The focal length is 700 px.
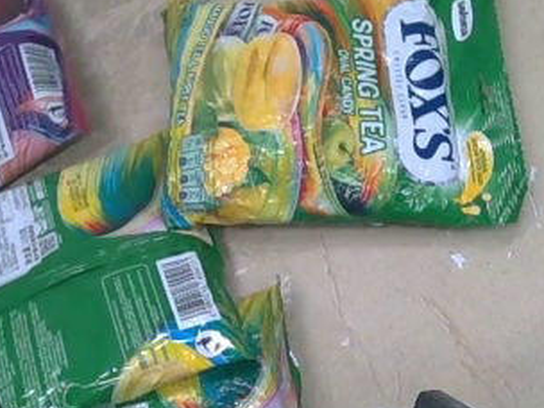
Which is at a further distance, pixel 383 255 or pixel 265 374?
pixel 383 255

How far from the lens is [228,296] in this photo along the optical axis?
30.6 centimetres

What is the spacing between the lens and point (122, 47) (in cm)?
38.9

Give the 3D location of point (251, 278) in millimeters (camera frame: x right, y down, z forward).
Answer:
(-10, 36, 331)

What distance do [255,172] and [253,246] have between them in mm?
41

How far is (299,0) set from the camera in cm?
35.2

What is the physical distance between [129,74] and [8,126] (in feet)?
0.240

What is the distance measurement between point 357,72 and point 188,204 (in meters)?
0.099

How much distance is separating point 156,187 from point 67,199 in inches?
1.70

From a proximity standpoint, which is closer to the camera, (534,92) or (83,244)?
(83,244)

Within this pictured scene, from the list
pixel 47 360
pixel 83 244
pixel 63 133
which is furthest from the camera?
pixel 63 133

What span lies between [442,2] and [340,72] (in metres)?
0.071

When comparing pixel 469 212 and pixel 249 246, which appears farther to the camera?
pixel 249 246

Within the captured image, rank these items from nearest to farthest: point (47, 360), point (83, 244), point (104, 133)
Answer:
point (47, 360) → point (83, 244) → point (104, 133)

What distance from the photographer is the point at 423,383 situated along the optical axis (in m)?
0.303

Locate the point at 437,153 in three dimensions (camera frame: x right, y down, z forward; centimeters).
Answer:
(7.4, -2.2, 32.0)

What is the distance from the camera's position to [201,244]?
31.4cm

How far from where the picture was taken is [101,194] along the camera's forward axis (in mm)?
329

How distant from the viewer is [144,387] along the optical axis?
0.914ft

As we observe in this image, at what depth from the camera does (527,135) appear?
341mm

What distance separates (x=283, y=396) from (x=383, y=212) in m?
0.094

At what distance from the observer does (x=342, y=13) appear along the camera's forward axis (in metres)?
0.346

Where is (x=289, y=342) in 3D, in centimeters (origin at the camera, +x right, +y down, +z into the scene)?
(0.8, 6.4, 31.7)
